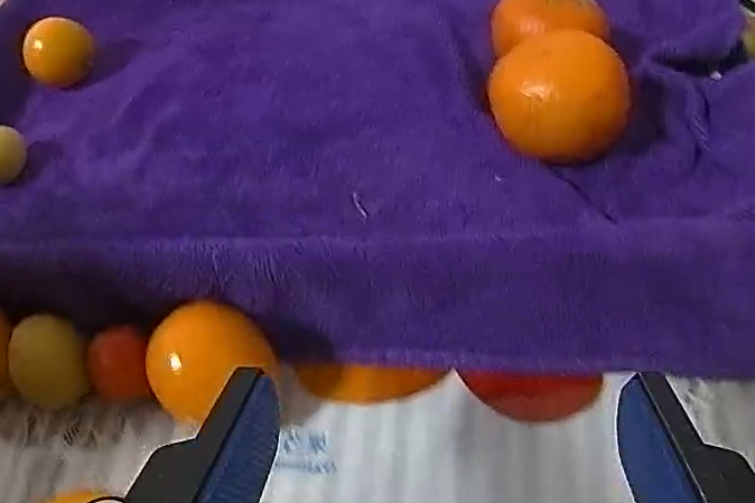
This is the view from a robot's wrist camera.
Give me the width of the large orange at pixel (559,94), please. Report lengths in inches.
1.7
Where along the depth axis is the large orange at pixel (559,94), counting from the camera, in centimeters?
19.5
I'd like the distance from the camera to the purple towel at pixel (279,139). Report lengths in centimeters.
23.9
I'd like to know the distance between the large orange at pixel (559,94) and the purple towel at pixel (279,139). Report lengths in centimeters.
10.2
